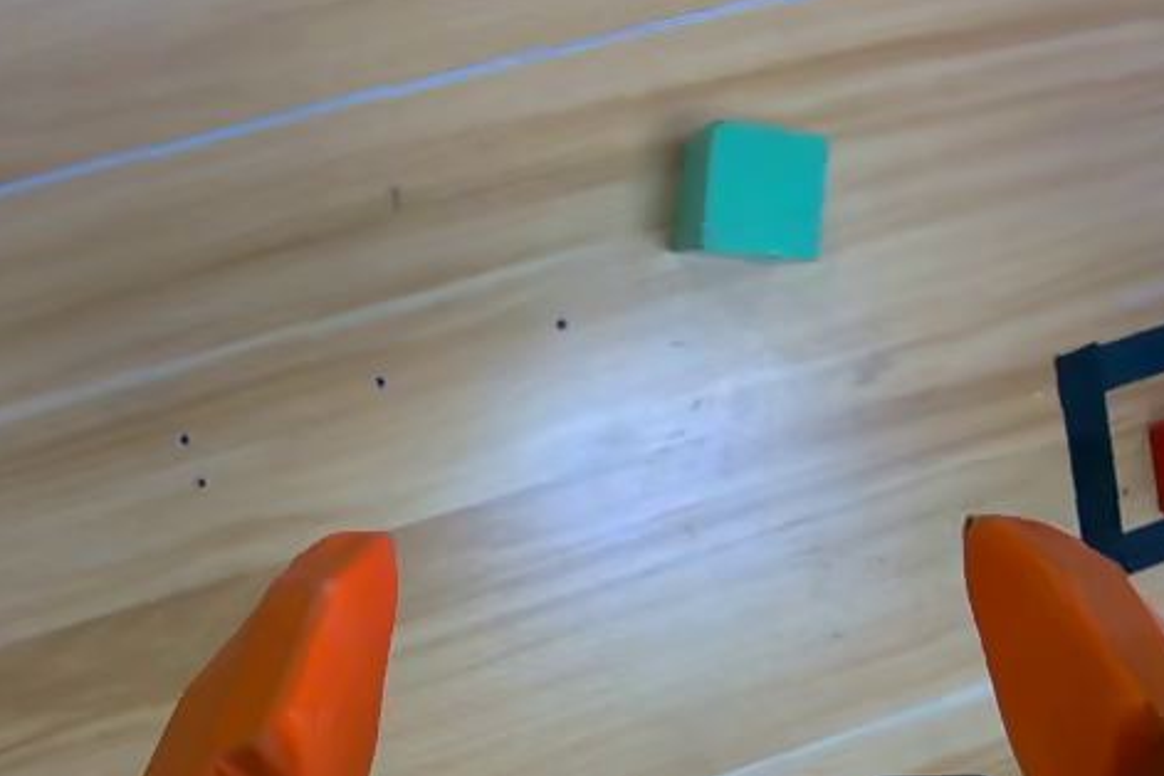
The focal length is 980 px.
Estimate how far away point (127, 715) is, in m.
0.350
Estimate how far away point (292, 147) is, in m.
0.320
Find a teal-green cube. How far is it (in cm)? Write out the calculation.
Pixel: (754, 189)
Edge pixels: (684, 181), (823, 200)
Span in the image = sqrt((823 - 684)^2 + (200 - 181)^2) = 140 px
Real span ≈ 4.6 cm
Depth = focal length * real span / span in the image = 980 * 4.6 / 140 = 32.2 cm
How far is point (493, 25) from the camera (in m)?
0.324
